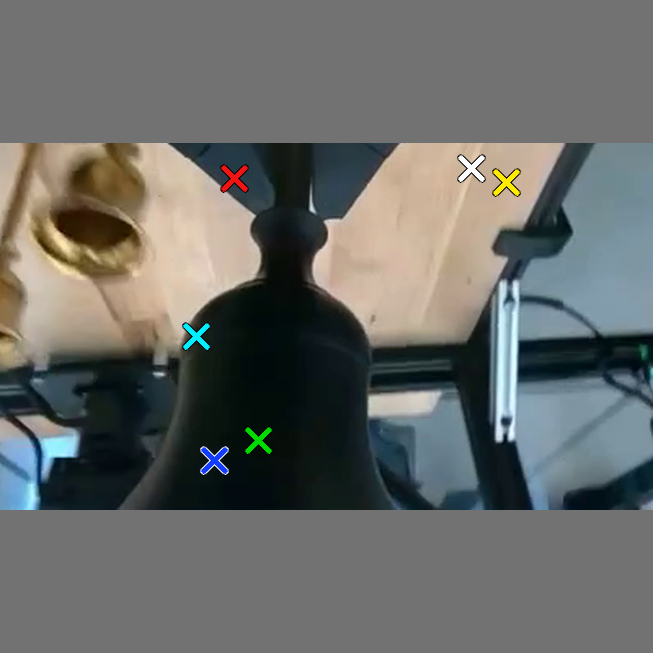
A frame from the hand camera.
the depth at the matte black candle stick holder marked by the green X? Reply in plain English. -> From where the picture was taken, the matte black candle stick holder marked by the green X is about 7.1 cm away.
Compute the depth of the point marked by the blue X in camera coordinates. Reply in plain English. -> As far as I can tell, the point marked by the blue X is 7.0 cm from the camera.
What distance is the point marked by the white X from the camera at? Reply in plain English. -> Along the camera's viewing axis, the point marked by the white X is 34.7 cm out.
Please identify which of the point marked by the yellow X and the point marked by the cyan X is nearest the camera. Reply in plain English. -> Comparing the point marked by the yellow X and the point marked by the cyan X, the smaller distance from the camera belongs to the point marked by the cyan X.
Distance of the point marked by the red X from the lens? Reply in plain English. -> From the lens, the point marked by the red X is about 8.2 cm away.
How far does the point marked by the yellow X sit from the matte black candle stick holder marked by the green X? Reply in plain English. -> Between the matte black candle stick holder marked by the green X and the point marked by the yellow X, the distance is 33.9 cm.
